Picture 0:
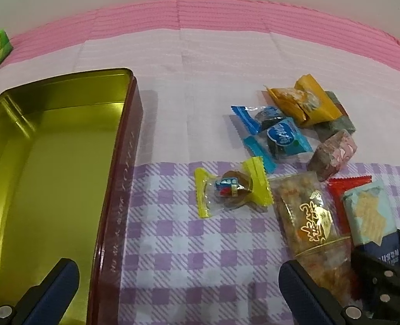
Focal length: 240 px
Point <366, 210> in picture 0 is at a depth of 16.2 cm.
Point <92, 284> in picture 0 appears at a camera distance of 10.9 cm.
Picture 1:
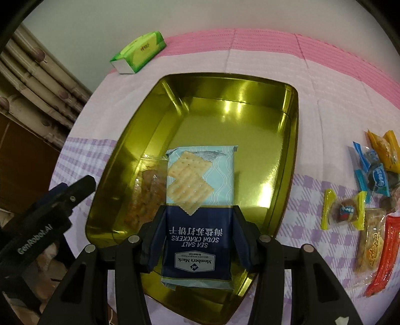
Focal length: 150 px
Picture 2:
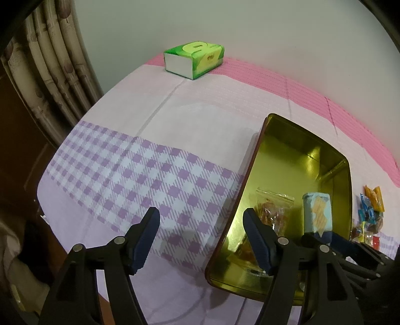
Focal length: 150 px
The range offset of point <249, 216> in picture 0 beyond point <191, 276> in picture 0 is 2.6 cm.
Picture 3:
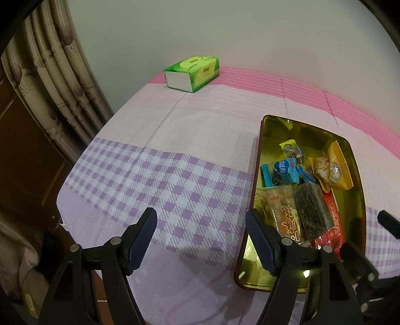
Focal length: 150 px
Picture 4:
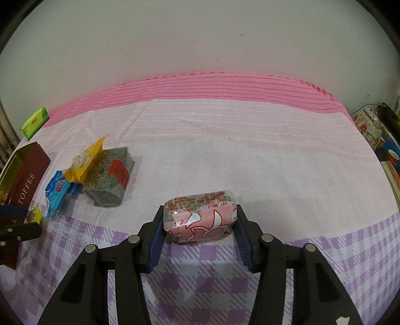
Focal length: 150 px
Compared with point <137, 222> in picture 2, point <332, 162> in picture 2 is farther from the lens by 4.4 cm.
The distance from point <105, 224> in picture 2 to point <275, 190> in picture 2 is 23.4 cm.
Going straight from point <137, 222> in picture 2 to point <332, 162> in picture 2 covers 33.7 cm.
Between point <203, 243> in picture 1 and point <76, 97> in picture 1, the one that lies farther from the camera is point <76, 97> in picture 1.
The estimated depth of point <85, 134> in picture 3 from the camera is 70.5 cm.
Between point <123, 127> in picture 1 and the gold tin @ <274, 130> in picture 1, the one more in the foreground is the gold tin @ <274, 130> in picture 1.
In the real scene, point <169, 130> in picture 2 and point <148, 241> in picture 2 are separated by 18.1 cm, point to point.
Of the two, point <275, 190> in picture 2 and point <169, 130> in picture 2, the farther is point <169, 130> in picture 2.
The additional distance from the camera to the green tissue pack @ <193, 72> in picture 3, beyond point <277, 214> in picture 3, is 17.4 cm.
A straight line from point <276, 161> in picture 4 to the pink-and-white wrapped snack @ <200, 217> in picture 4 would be 11.4 cm long.
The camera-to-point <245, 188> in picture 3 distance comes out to 20.6 cm.
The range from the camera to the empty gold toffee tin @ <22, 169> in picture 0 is 20.0 cm.
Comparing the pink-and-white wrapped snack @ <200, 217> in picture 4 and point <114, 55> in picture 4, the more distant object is point <114, 55> in picture 4.
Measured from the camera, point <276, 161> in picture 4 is 15.7 cm away.
